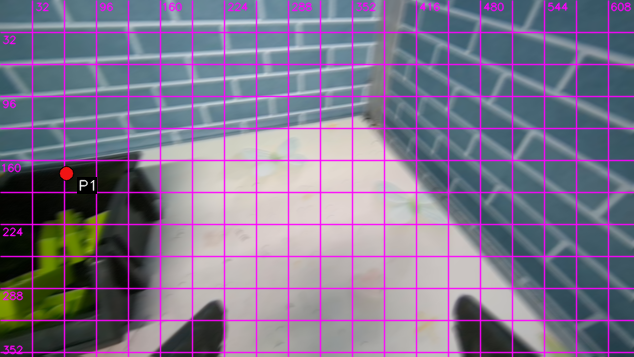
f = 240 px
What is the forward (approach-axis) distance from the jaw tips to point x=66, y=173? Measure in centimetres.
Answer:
18.0
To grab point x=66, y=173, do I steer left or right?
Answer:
left
